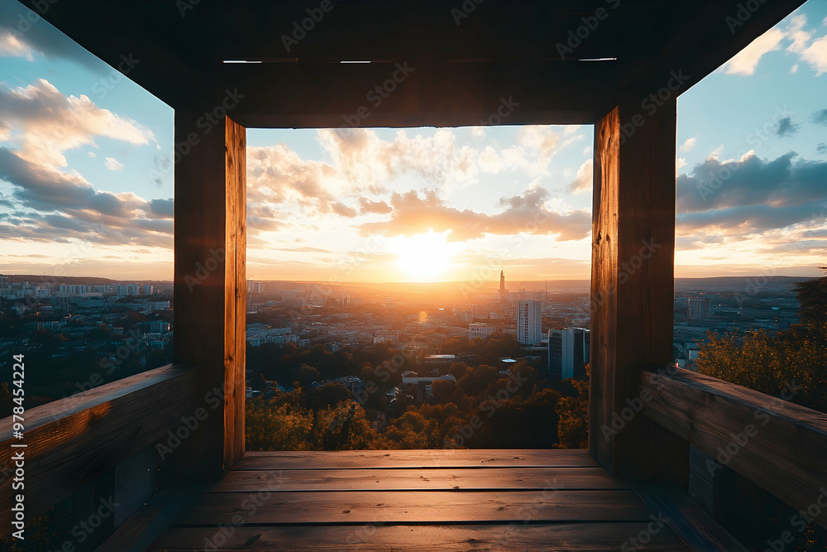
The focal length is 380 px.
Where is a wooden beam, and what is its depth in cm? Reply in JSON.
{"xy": [418, 93], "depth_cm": 219.1}
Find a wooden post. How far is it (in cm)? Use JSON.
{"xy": [632, 280], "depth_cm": 214.4}
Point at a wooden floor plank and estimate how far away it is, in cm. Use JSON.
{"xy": [412, 506], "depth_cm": 189.9}
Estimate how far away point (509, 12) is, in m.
1.736
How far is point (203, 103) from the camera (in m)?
2.231
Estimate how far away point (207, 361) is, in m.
2.192
